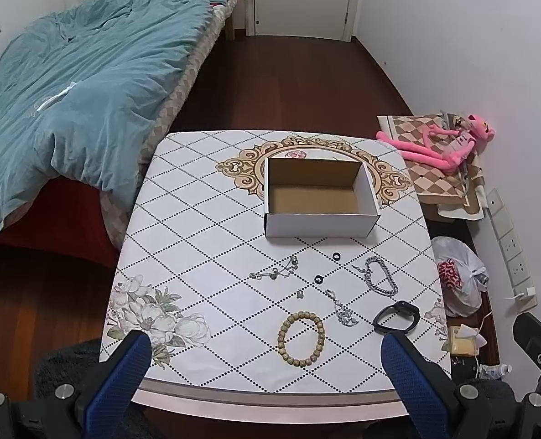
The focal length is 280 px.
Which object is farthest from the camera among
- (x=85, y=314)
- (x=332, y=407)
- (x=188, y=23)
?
(x=188, y=23)

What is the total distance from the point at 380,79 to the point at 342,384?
1.98 m

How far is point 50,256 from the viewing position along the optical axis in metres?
0.90

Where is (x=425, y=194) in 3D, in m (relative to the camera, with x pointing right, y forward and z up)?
(0.524, 0.845, 0.097)

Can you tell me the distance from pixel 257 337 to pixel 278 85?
1.57 meters

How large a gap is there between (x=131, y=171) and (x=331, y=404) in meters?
0.53

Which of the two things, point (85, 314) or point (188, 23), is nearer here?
point (85, 314)

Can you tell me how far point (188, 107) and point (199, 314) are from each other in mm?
1351

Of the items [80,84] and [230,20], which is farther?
[230,20]

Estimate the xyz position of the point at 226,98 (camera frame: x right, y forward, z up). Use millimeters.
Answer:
(-248, 1488, 697)

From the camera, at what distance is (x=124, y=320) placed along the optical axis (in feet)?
1.23

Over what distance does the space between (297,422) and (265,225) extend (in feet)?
0.98

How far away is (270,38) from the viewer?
2.11 meters

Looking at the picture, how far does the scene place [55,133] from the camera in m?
0.39

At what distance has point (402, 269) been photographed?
44.1 centimetres

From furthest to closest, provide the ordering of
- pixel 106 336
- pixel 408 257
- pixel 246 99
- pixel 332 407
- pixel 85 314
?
1. pixel 246 99
2. pixel 85 314
3. pixel 408 257
4. pixel 106 336
5. pixel 332 407

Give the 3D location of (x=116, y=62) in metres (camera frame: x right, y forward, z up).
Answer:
(-0.429, 0.620, 0.463)

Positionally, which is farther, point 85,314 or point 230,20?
point 230,20

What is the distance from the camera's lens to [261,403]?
320mm

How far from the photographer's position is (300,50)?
196.1cm

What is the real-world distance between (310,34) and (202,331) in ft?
8.45

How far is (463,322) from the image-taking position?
0.79 m

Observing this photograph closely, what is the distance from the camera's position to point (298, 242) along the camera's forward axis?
0.47 m
